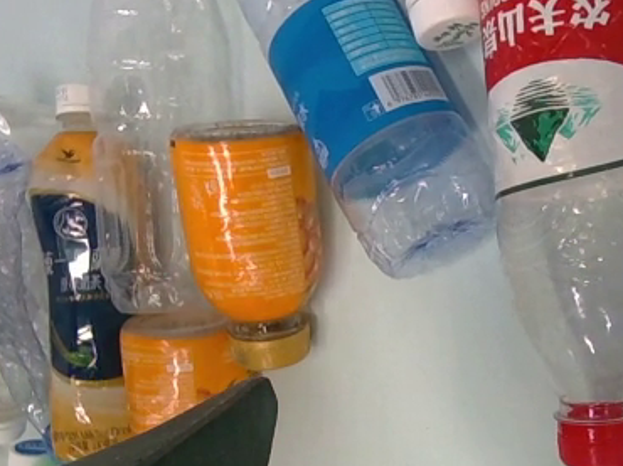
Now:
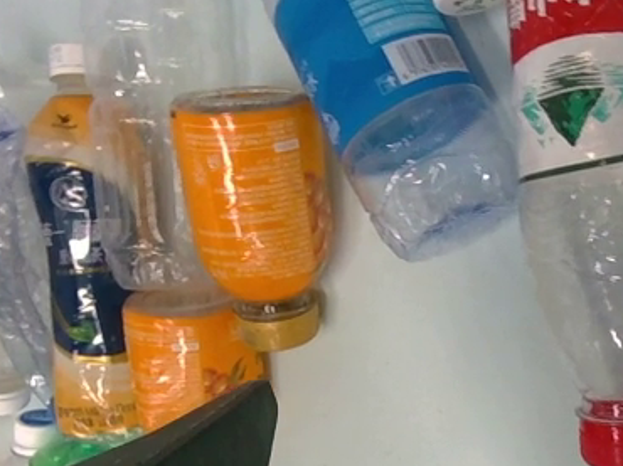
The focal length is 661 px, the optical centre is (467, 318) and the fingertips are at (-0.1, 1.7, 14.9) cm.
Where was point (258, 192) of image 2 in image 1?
[252, 215]
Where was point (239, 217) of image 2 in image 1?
[234, 239]
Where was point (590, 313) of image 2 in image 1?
[563, 318]
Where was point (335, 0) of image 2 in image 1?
[325, 37]
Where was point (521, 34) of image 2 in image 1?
[494, 63]
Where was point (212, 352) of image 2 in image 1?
[206, 373]
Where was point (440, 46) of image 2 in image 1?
[422, 77]
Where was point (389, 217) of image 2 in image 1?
[375, 234]
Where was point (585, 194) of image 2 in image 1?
[555, 205]
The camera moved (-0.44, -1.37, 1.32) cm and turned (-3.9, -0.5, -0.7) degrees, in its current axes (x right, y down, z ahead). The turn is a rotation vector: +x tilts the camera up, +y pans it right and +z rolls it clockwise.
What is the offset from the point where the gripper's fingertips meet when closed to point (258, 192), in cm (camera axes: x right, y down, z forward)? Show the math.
Same point in image 1: (252, 215)
Lens distortion: small
With the camera's turn undone = (252, 215) rotated by (3.9, 0.5, 0.7) degrees = (257, 166)
Shift in y = 166 - 192 = -26 px
Pixels from centre = 166 - 318 = -152 px
Depth = (focal length × move down - pixels from centre × move ahead) / shift = (661 × (-1.37) - (-152) × 1.32) / (-26) = (-905.57 - (-200.64)) / (-26) = -704.93 / (-26) = 27.1 cm
Right of the camera = (x - centre x) × depth / focal length = (258 - 467) × 27.1 / 661 = -8.6 cm
Down from the camera = (y - centre y) × depth / focal length = (192 - 318) × 27.1 / 661 = -5.2 cm
From the fingertips = (right, down, depth) - fingertips = (-8.6, -5.2, 27.1) - (-0.1, 1.7, 14.9) = (-8.5, -6.9, 12.2) cm
Between the fingers? no
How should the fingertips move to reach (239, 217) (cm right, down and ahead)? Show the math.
Same point in image 1: (234, 239)
Lens distortion: small
With the camera's turn undone = (234, 239) rotated by (3.9, 0.5, 0.7) degrees = (239, 190)
Shift in y = 190 - 217 = -27 px
Pixels from centre = 190 - 318 = -128 px
Depth = (focal length × move down - pixels from centre × move ahead) / shift = (661 × (-1.37) - (-128) × 1.32) / (-27) = (-905.57 - (-168.96)) / (-27) = -736.61 / (-27) = 27.3 cm
Right of the camera = (x - centre x) × depth / focal length = (239 - 467) × 27.3 / 661 = -9.4 cm
Down from the camera = (y - centre y) × depth / focal length = (217 - 318) × 27.3 / 661 = -4.2 cm
From the fingertips = (right, down, depth) - fingertips = (-9.4, -4.2, 27.3) - (-0.1, 1.7, 14.9) = (-9.3, -5.9, 12.4) cm
Between the fingers? no
